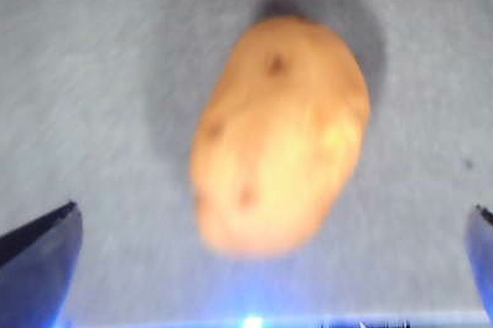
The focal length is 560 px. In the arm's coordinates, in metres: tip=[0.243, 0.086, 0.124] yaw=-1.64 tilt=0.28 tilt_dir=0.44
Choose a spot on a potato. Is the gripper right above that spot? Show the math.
Potato: pixel (283, 123)
Going straight down, the gripper lands at: (307, 161)
Error right in the image ≈ -0.009 m
Error up in the image ≈ 0.013 m
Image right, in the arm's axes = (cos(yaw), sin(yaw)) = (cos(-1.64), sin(-1.64)) = (-0.069, -0.998)
Image up, in the arm's axes = (-sin(yaw), cos(yaw)) = (0.998, -0.069)
Move = error right × image right + error up × image up = -0.009 × (-0.069, -0.998) + 0.013 × (0.998, -0.069) = (0.014, 0.008) m
Target = tip + move = (0.243, 0.086) + (0.014, 0.008) = (0.257, 0.094) m
Distance to move = √(0.014² + 0.008²) = 0.016 m
Lined up (within 0.02 m)? 0.016 < 0.02, so yes
